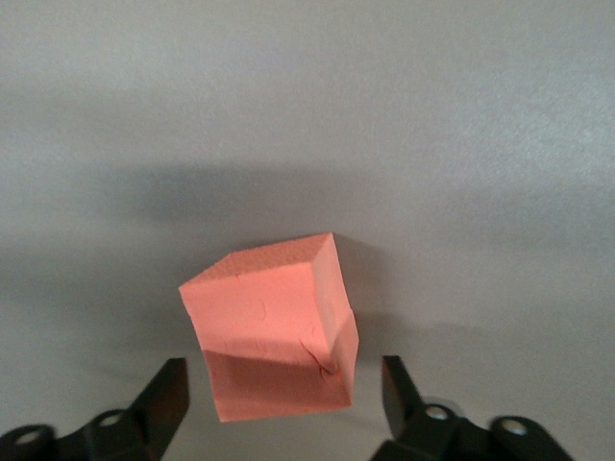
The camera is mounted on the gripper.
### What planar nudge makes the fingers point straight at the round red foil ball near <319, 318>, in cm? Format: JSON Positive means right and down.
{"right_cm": null, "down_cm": null}

